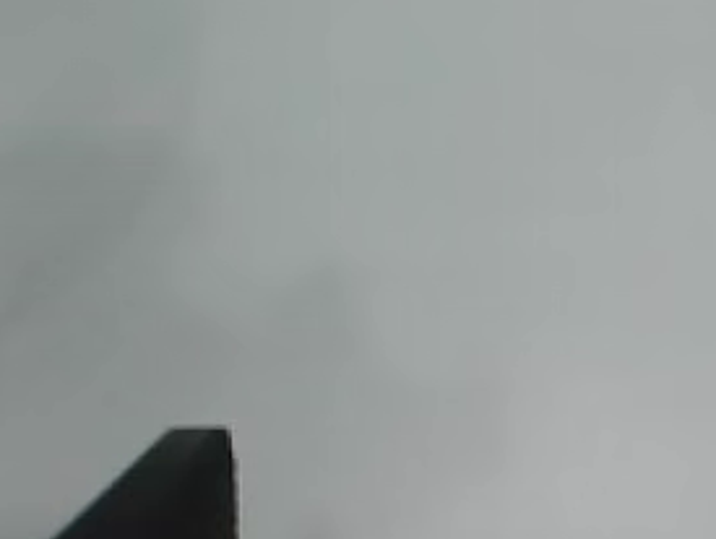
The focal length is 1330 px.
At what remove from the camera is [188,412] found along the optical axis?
0.365m

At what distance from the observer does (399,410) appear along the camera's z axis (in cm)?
35.9

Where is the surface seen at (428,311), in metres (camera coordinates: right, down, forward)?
(0.020, 0.012, 0.377)

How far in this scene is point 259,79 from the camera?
0.439 m

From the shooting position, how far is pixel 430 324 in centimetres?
37.4

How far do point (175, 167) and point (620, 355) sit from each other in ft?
0.492

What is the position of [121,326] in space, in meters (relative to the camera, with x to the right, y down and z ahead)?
(-0.066, 0.016, 0.384)

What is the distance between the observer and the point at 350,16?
17.84 inches

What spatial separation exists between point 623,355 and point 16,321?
0.558ft

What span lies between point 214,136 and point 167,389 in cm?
9.2

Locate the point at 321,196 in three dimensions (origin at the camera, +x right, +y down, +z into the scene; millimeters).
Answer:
(-11, -22, 406)

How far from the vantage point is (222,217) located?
0.405 m

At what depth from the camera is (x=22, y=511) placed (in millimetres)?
352

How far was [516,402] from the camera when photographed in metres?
0.356

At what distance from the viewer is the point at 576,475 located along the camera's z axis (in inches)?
13.47

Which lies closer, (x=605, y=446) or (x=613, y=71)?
(x=605, y=446)

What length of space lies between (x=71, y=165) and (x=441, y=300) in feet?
0.416

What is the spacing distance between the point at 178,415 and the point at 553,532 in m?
0.104

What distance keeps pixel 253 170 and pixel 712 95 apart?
5.80 inches

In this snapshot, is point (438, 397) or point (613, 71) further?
point (613, 71)
